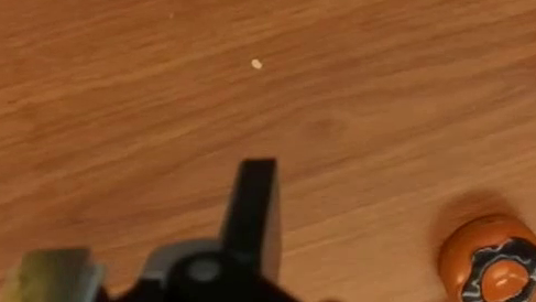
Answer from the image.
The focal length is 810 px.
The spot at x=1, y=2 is 0 cm above the tabletop.
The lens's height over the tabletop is 38 cm.
